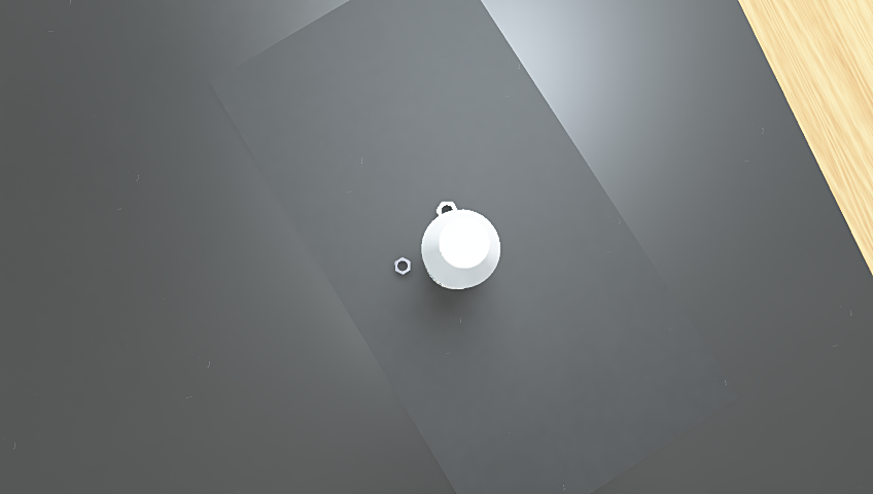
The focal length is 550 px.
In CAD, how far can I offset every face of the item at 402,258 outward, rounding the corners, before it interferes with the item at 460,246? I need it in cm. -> 1.2 cm
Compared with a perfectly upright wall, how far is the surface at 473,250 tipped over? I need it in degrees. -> 90°
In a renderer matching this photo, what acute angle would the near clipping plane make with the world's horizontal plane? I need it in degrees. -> 5°
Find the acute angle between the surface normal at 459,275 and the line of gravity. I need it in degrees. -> 64°
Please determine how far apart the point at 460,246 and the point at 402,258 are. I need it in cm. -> 14.4 cm
